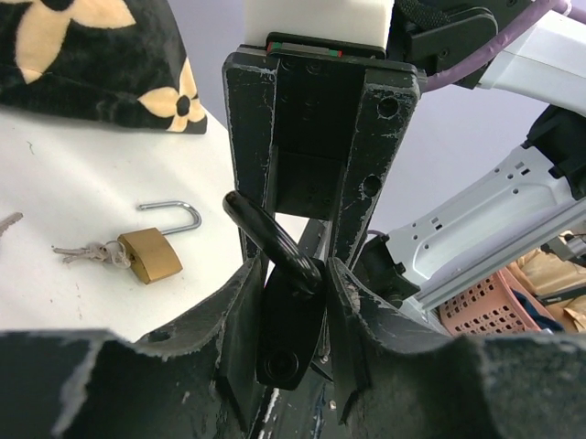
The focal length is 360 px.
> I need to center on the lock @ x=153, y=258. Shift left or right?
Left.
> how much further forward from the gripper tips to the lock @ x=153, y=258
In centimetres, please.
11.7 cm.
